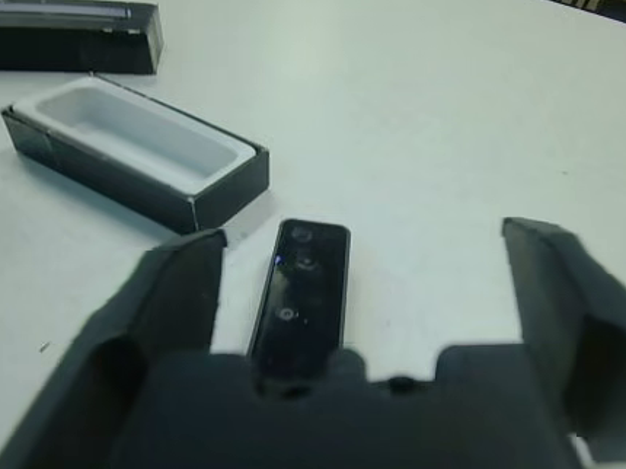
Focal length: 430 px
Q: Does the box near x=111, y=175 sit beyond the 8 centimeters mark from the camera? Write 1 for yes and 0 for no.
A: 1
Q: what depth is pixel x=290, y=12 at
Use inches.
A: 15.5 inches
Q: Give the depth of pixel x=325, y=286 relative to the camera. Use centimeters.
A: 14.5 centimeters
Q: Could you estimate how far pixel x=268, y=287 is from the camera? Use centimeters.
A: 14.3 centimeters
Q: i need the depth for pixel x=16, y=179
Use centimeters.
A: 19.7 centimeters
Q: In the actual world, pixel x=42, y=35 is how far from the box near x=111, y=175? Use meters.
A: 0.140 meters
